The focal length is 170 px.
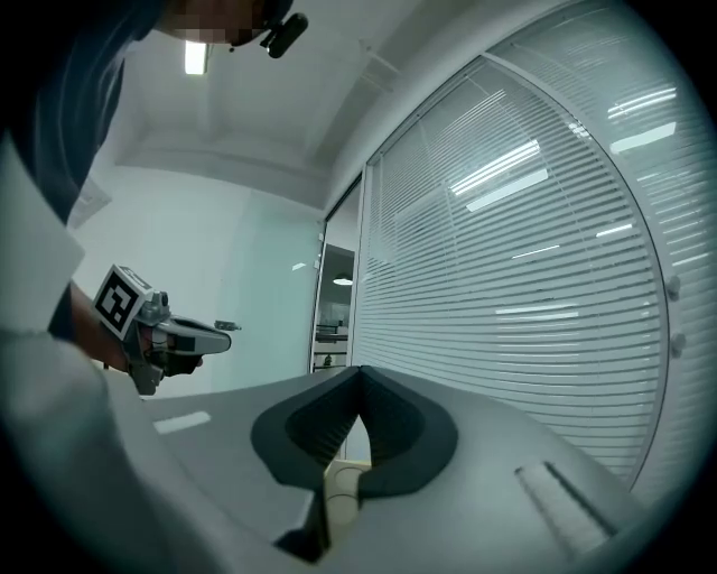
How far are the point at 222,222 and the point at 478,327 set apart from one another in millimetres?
2069

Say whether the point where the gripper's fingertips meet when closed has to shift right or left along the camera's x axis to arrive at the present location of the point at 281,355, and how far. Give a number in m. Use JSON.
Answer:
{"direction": "left", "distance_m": 0.751}

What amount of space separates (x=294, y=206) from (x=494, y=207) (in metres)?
1.911

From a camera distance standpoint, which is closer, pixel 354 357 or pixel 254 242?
pixel 354 357

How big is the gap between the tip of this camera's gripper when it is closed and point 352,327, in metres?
0.839

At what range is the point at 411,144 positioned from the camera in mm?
784

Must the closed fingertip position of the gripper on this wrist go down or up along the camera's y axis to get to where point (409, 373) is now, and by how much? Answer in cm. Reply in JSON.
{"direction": "down", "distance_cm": 27.3}

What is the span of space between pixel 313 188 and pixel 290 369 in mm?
2159

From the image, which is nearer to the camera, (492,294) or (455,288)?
(492,294)

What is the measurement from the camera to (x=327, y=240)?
7.015 feet

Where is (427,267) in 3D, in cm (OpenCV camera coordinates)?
(24.2, -5.9, 59.4)

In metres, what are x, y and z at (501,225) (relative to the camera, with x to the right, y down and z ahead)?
(0.394, -0.163, 0.382)

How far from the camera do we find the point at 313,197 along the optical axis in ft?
6.543

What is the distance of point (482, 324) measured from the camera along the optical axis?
1.287 feet

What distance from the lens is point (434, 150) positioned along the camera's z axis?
63.5cm

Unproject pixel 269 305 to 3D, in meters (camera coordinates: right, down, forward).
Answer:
(-0.870, 0.208, 1.482)

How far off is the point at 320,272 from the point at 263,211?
0.919 m

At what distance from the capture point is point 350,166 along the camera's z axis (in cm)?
145.3

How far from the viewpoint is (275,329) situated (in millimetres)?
1471

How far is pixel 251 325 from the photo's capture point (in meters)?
1.358

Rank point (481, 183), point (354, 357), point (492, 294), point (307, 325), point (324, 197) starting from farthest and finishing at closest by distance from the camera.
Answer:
point (324, 197), point (307, 325), point (354, 357), point (481, 183), point (492, 294)

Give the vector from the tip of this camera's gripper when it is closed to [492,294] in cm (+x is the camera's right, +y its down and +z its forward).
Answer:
(35.7, -2.4, 27.8)

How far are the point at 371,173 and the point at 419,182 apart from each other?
23.35 inches

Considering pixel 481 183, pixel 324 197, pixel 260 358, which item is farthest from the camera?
pixel 324 197

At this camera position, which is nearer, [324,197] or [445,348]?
[445,348]

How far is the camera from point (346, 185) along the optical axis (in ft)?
4.610

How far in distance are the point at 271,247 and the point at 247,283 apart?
432mm
